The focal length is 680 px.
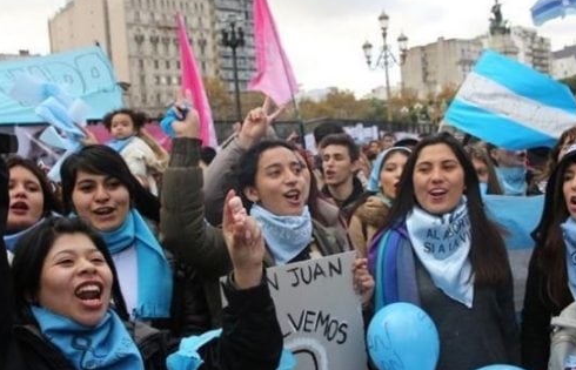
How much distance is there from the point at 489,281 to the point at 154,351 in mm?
1387

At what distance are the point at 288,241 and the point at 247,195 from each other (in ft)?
1.00

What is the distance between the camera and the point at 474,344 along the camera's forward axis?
2658 millimetres

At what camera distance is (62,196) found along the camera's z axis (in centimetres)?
306

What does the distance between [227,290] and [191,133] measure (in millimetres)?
1192

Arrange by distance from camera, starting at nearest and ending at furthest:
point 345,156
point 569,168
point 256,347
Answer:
point 256,347 < point 569,168 < point 345,156

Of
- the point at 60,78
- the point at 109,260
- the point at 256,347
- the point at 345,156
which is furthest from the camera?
the point at 60,78

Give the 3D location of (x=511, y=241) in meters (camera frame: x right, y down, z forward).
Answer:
(1.34, 0.34, 4.04)

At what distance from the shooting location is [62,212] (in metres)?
3.20

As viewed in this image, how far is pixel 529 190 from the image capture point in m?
5.51

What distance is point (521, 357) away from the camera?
2811 mm

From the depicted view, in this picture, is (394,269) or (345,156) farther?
(345,156)

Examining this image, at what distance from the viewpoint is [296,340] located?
2.57 metres

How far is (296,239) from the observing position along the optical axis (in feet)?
9.57

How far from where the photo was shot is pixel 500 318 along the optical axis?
2.78m

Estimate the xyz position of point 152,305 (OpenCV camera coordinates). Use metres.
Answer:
(-0.53, 0.47, 2.66)

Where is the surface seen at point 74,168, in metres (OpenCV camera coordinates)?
(-0.89, -0.07, 2.91)

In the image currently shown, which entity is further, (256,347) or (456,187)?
(456,187)

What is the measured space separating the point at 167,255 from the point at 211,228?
0.27 m

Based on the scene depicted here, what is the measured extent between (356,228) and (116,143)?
280 cm

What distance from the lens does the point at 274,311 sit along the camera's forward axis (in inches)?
76.8

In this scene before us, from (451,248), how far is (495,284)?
0.76 ft

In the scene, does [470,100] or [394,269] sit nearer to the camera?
[394,269]
